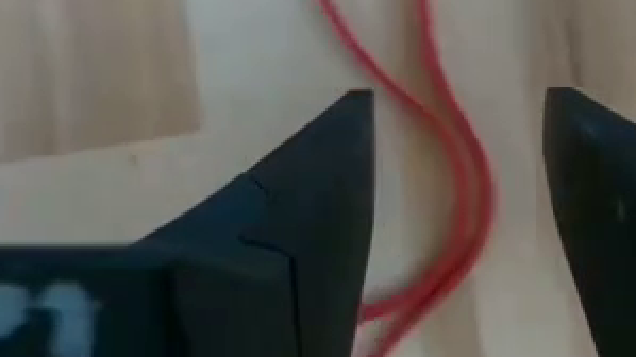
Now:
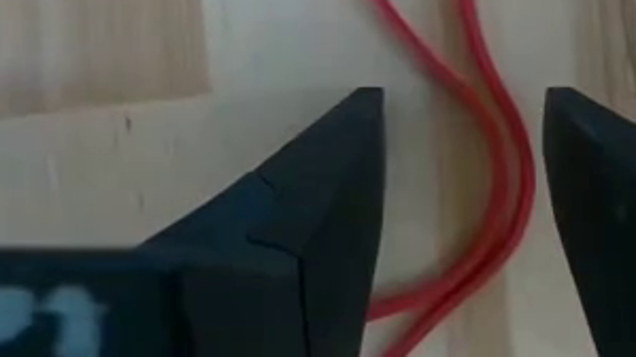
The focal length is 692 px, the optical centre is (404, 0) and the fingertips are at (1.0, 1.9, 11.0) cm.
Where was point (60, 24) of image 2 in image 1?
[68, 75]
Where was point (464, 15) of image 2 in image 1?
[424, 46]
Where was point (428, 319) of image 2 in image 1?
[404, 326]
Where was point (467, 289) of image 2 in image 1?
[437, 298]
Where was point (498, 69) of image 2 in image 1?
[455, 94]
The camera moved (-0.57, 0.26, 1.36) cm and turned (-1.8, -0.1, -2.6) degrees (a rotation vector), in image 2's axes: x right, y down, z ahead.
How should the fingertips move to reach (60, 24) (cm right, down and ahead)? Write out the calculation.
In image 1: (68, 75)
Lens distortion: small
Corrected for the turn = (68, 75) rotated by (1.8, 0.1, 2.6) degrees = (68, 38)
Parallax in y = 38 − 24 = 14 px
Pixels from centre = 38 − 0 = 38 px
Depth = (focal length × move down − pixels from centre × move ahead) ÷ parallax = (692 × 0.26 − 38 × 1.36) ÷ 14 = (179.92 − 51.68) ÷ 14 = 128.24 ÷ 14 = 9.2 cm
Right of the camera = (x − centre x) × depth ÷ focal length = (60 − 404) × 9.2 ÷ 692 = -4.6 cm
Down from the camera = (y − centre y) × depth ÷ focal length = (24 − 0) × 9.2 ÷ 692 = 0.3 cm
From the fingertips = (right, down, depth) − fingertips = (-4.6, 0.3, 9.2) − (1.0, 1.9, 11.0) = (-5.6, -1.6, -1.8) cm
Is that point where the fingertips would close? no
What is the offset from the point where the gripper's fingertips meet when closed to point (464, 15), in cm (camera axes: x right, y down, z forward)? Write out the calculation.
In image 1: (424, 46)
Lens distortion: small
Corrected for the turn = (424, 46) rotated by (1.8, 0.1, 2.6) degrees = (424, 25)
Parallax in x = 424 − 464 = -40 px
Pixels from centre = 424 − 404 = 20 px
Depth = (focal length × move right − pixels from centre × move ahead) ÷ parallax = (692 × (-0.57) − 20 × 1.36) ÷ (-40) = (-394.44 − 27.2) ÷ (-40) = -421.64 ÷ (-40) = 10.5 cm
Right of the camera = (x − centre x) × depth ÷ focal length = (464 − 404) × 10.5 ÷ 692 = 0.9 cm
Down from the camera = (y − centre y) × depth ÷ focal length = (15 − 0) × 10.5 ÷ 692 = 0.2 cm
From the fingertips = (right, down, depth) − fingertips = (0.9, 0.2, 10.5) − (1.0, 1.9, 11.0) = (-0.1, -1.7, -0.5) cm
Is that point where the fingertips would close? maybe
